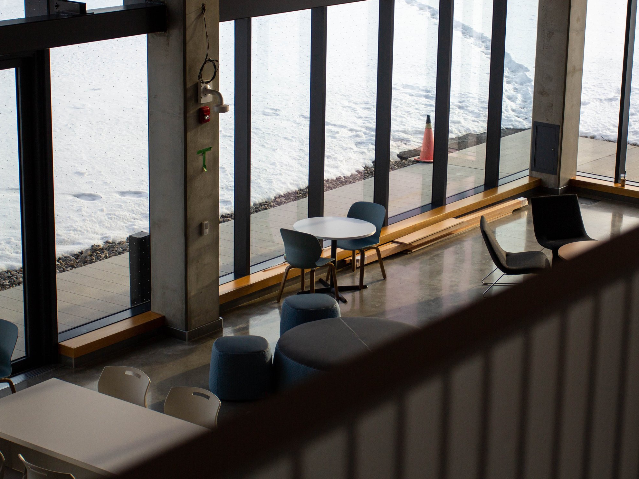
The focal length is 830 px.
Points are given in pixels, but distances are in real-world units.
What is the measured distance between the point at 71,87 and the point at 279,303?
3.00m

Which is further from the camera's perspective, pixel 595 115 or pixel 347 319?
pixel 595 115

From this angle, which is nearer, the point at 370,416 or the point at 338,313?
the point at 370,416

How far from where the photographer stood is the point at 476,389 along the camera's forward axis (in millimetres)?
1075

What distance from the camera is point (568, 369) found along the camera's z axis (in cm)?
123

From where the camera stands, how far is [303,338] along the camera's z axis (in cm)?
636

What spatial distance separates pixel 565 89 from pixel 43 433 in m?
9.60

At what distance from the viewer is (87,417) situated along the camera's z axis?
16.6 feet

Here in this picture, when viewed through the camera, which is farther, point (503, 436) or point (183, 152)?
point (183, 152)

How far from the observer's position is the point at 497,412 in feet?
3.72

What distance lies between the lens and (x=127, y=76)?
23.9 feet

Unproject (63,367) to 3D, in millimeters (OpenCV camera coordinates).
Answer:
(-2139, 1070, 7053)

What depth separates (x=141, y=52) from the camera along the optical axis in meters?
7.31

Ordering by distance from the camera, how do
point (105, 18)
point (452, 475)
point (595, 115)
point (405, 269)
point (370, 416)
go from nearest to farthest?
1. point (370, 416)
2. point (452, 475)
3. point (105, 18)
4. point (405, 269)
5. point (595, 115)

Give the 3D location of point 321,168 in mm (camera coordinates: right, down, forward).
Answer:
(28, -802, 9364)

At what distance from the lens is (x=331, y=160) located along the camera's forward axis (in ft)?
31.8

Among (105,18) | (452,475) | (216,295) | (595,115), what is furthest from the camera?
(595,115)

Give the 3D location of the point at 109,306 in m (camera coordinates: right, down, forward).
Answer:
(-1.90, 0.61, 7.62)

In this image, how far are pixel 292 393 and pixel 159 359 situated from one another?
22.0ft

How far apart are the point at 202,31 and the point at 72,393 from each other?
10.7 ft

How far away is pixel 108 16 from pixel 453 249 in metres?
5.38

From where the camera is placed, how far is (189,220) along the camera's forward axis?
7.27 meters

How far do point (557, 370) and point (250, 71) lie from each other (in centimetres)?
743
